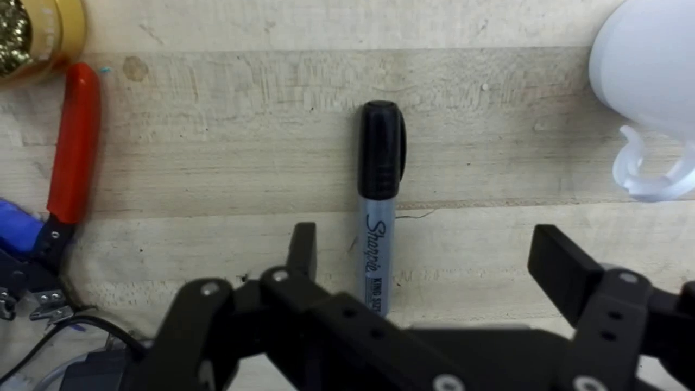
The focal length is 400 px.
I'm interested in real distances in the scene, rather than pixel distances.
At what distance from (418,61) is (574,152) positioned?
0.11 meters

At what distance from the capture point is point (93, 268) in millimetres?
250

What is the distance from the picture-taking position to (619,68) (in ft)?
0.62

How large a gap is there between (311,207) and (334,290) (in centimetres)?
6.4

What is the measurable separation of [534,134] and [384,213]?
9.7 cm

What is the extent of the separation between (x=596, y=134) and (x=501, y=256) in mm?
92

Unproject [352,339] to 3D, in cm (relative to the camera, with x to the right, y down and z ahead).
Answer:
(0.1, 3.0, 8.3)

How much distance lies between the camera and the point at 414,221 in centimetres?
24.7

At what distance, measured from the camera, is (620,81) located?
7.49 inches

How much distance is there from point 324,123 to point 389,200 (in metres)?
0.06

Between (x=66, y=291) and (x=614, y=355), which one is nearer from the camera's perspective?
(x=614, y=355)

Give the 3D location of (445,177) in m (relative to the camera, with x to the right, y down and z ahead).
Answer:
(0.056, -0.011, 0.235)

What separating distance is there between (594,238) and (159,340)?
265 mm

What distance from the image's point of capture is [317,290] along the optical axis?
0.11 metres

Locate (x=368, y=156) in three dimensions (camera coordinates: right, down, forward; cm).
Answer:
(1.0, -2.1, 20.4)

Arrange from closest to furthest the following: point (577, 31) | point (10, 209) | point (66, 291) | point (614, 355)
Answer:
point (614, 355)
point (577, 31)
point (10, 209)
point (66, 291)

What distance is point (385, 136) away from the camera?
0.20m

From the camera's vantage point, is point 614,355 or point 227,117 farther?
point 227,117

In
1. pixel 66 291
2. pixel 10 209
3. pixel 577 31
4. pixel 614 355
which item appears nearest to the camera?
pixel 614 355

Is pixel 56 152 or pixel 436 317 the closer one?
pixel 56 152

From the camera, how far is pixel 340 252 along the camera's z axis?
255 millimetres

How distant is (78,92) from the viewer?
0.629 feet

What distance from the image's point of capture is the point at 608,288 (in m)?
0.11
